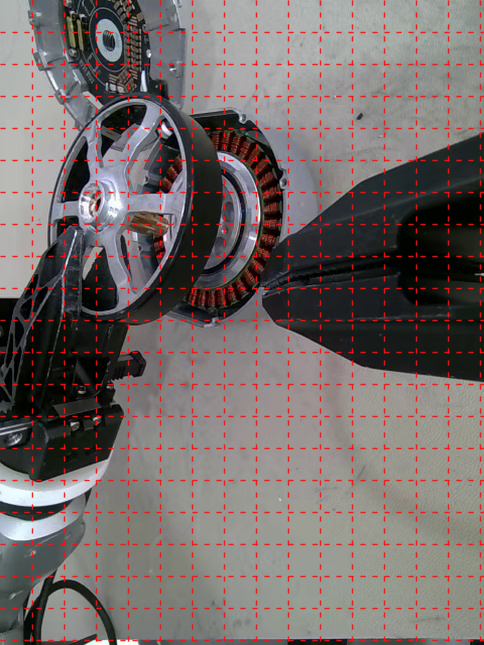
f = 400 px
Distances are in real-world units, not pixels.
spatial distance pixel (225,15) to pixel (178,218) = 123mm
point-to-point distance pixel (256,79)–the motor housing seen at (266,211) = 69mm
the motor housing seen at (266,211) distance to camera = 151mm
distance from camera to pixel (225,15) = 178mm
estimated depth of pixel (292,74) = 164mm
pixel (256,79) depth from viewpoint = 174mm
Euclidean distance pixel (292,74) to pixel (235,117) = 35mm
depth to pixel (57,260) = 135mm
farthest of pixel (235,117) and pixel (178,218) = pixel (235,117)
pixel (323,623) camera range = 178mm
